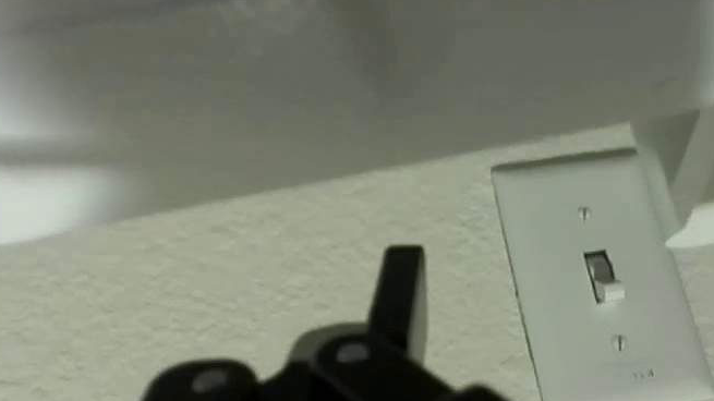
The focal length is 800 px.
Operator: Which is closer to where the photo was taken from, the spot at pixel 315,355 or the light switch at pixel 604,280?
Robot: Closer: the spot at pixel 315,355
Operator: Which one's nearer, the spot at pixel 82,77 or the spot at pixel 27,383?
Robot: It's the spot at pixel 82,77.
Operator: How far back from the lens is the spot at pixel 21,223?
Robot: The depth is 16 centimetres.
Operator: Depth to the spot at pixel 595,326, please.
Robot: Close to 33 centimetres.
Operator: For this image, determine the depth of the spot at pixel 57,282.
Robot: 35 centimetres.
Operator: Depth estimate for the spot at pixel 117,131, please.
Robot: Maybe 14 centimetres.
Operator: Tell me the distance between the spot at pixel 27,383 and the light switch at pixel 604,280.
Robot: It's about 24 centimetres.
Operator: How far is the spot at pixel 117,131 away from the spot at pixel 57,282?
Robot: Looks like 23 centimetres.
